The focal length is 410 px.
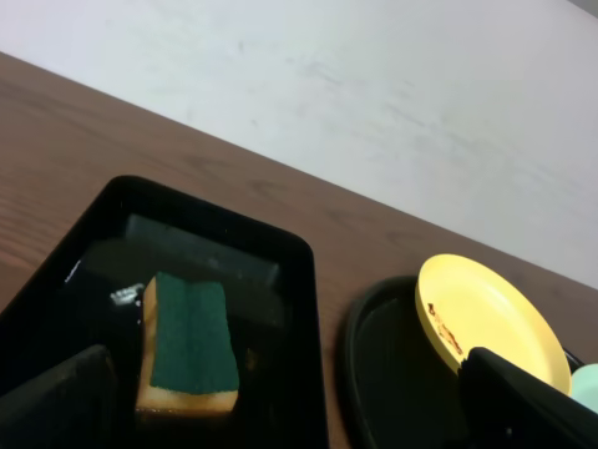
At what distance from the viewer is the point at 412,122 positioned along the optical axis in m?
0.592

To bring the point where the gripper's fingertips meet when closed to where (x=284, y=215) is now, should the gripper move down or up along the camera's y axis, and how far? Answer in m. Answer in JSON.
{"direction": "up", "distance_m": 0.045}

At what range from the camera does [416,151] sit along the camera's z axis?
2.022 feet

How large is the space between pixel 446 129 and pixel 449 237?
0.178 meters

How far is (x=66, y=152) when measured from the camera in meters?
0.404

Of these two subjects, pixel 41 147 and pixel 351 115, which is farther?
pixel 351 115

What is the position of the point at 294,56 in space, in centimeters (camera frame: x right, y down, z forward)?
(-0.6, -22.2, 53.5)

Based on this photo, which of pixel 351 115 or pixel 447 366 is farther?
pixel 351 115

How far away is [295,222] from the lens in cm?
49.1

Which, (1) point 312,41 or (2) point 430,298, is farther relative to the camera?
(1) point 312,41

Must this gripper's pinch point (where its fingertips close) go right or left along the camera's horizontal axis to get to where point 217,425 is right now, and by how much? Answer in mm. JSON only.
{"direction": "left", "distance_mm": 47}

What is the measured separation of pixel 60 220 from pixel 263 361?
203 millimetres

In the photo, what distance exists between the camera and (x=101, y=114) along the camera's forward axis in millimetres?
500

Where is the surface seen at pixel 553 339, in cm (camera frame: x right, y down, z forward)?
(27.8, 12.6, 44.5)

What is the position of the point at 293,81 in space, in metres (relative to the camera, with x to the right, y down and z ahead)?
(-0.008, -0.194, 0.551)

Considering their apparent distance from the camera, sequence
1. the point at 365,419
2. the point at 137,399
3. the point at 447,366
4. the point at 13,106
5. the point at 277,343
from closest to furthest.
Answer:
the point at 137,399 < the point at 365,419 < the point at 277,343 < the point at 447,366 < the point at 13,106

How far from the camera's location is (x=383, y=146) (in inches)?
23.99

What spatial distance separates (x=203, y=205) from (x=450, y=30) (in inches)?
15.98

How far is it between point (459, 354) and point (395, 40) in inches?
15.50

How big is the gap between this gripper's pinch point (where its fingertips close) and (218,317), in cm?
18.8

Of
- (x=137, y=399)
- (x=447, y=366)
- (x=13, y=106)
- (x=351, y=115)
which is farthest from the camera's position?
(x=351, y=115)

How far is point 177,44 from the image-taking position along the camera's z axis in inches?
20.40

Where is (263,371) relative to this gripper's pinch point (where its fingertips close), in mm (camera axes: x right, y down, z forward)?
(-23, 73, 199)

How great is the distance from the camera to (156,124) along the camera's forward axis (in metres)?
0.541

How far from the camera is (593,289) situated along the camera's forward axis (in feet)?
2.549

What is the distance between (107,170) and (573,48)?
61.7cm

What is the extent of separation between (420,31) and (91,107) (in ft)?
1.420
